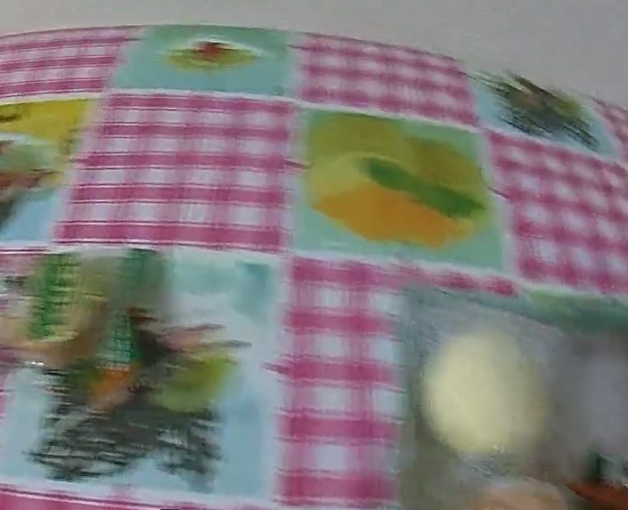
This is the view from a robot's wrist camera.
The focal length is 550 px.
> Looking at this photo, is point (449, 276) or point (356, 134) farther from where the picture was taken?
Point (356, 134).
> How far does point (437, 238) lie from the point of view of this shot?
Roughly 28.8 cm.
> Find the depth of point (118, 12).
Roughly 37.5 cm.
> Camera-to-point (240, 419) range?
Roughly 21.5 cm.
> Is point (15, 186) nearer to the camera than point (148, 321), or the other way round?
Point (148, 321).
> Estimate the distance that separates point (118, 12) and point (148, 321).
Roughly 26.9 cm.
